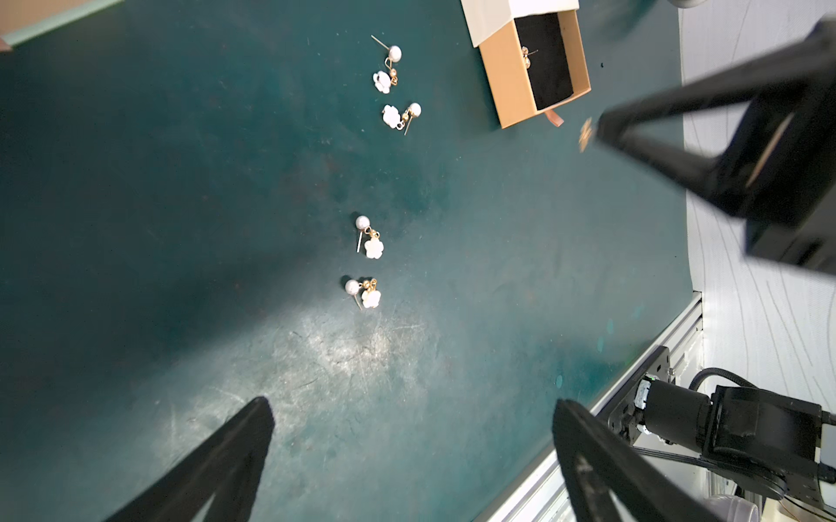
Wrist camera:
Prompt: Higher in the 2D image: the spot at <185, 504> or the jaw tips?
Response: The jaw tips

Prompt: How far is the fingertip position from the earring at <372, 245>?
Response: Around 9.3 cm

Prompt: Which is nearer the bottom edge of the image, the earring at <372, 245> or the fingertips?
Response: The fingertips

